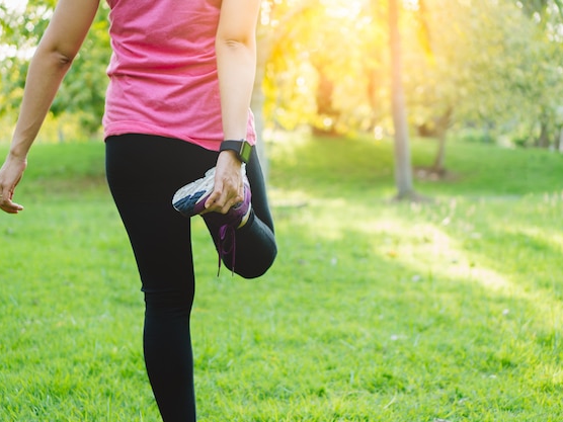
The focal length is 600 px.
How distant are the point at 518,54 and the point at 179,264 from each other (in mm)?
17334

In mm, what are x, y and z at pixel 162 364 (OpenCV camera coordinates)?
(-373, 483, 1894)

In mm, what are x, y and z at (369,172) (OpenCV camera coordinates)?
(3258, -1431, 22395)

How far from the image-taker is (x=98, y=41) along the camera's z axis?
34.6 ft

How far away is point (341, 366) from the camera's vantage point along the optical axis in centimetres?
324

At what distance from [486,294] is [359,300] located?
0.94 metres

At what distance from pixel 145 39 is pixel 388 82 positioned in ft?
64.4

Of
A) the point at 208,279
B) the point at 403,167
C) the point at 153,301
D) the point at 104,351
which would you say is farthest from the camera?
the point at 403,167

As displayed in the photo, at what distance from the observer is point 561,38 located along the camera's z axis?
1010 cm

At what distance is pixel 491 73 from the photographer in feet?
59.3

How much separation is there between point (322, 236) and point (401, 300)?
292 cm

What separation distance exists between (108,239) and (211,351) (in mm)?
3909

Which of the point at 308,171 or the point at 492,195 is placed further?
the point at 308,171

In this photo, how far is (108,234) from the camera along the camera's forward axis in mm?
7436

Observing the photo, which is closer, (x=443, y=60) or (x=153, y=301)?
(x=153, y=301)

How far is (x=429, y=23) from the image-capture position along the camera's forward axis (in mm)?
11913

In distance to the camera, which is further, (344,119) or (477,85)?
(344,119)

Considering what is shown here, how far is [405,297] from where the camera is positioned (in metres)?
4.57

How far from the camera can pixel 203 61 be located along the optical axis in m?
1.75

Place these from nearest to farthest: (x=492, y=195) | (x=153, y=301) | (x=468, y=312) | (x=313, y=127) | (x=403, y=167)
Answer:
(x=153, y=301) → (x=468, y=312) → (x=403, y=167) → (x=492, y=195) → (x=313, y=127)

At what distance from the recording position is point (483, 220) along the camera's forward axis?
25.5ft

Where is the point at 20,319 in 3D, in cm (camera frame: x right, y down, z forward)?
(-173, 72, 402)

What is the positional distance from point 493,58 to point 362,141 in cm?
970
